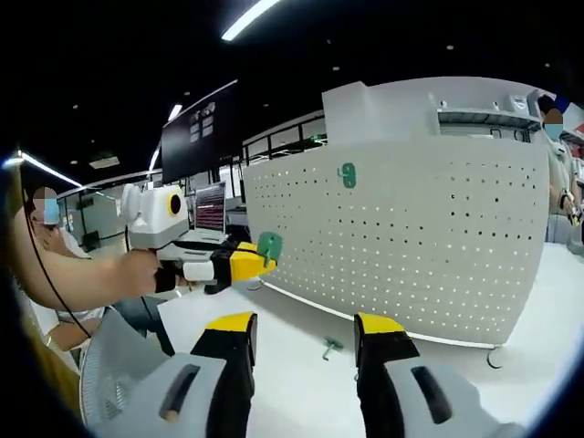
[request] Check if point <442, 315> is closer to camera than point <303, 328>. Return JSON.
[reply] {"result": true}
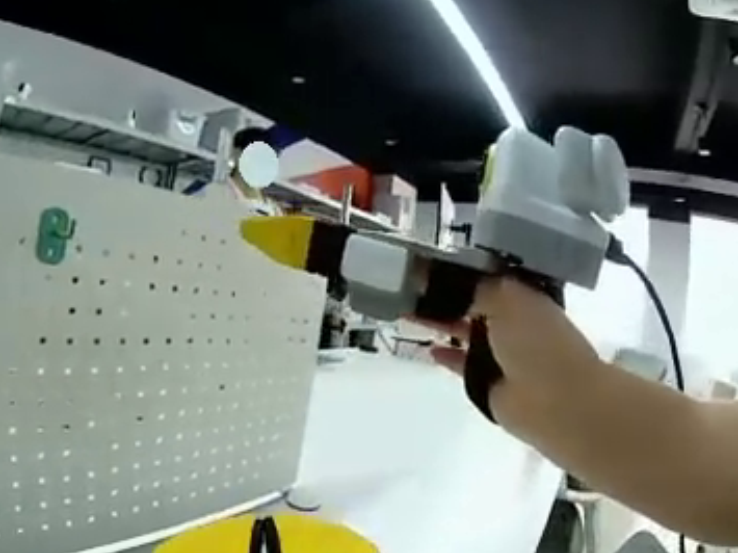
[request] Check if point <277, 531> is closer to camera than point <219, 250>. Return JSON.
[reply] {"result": true}
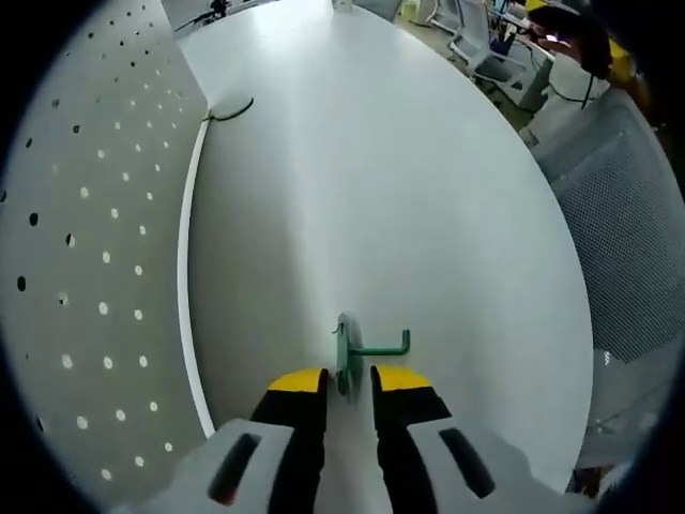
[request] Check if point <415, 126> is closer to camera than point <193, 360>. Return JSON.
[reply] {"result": false}
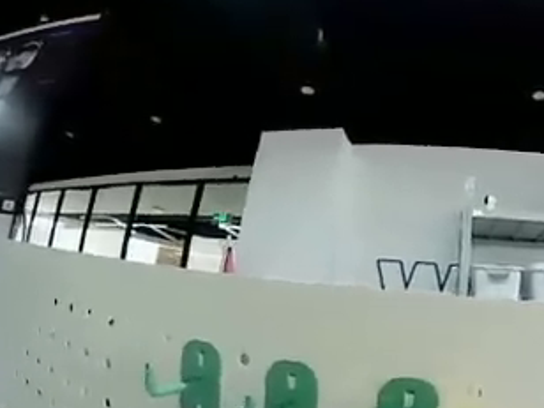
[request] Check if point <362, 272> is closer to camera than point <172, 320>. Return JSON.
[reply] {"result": false}
